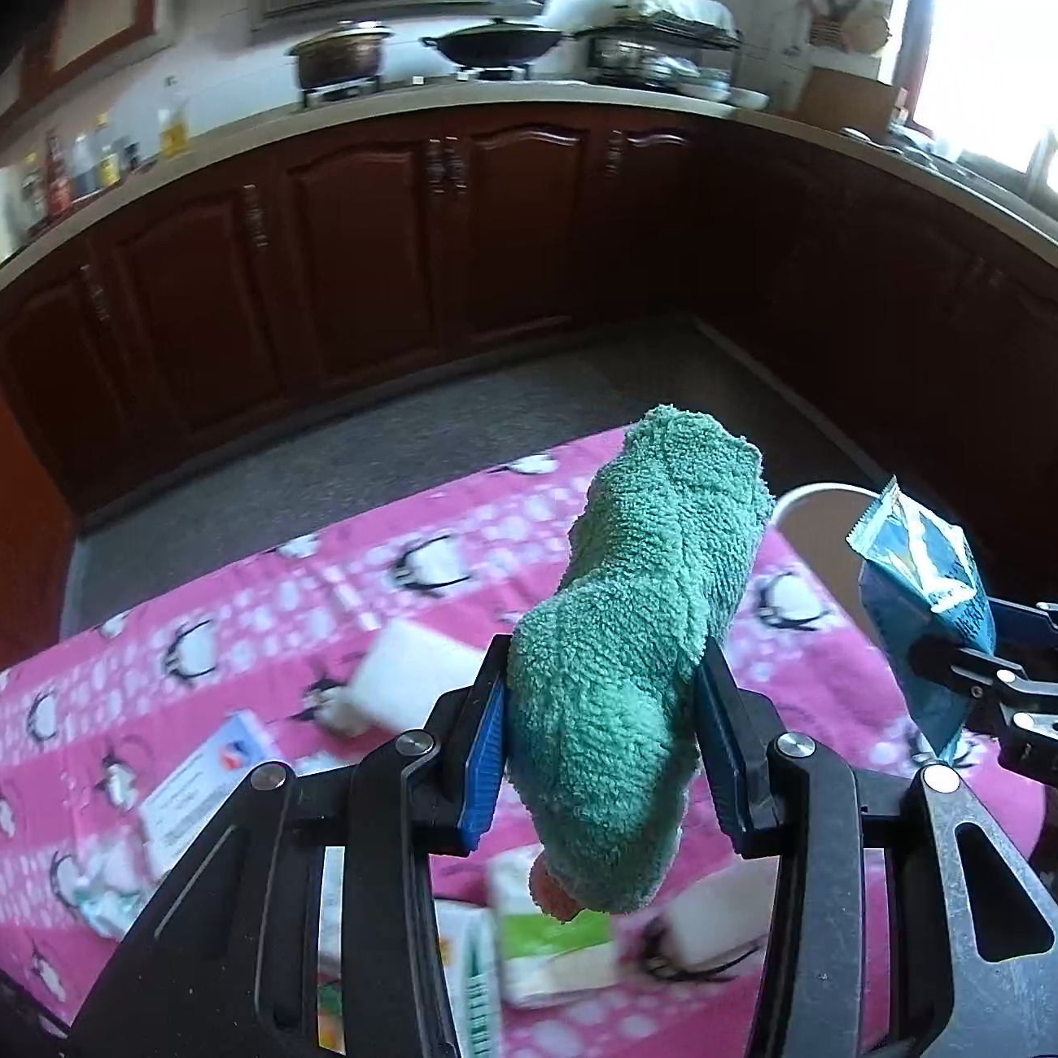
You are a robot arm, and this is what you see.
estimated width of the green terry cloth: 4.0 centimetres
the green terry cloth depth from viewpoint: 12.1 centimetres
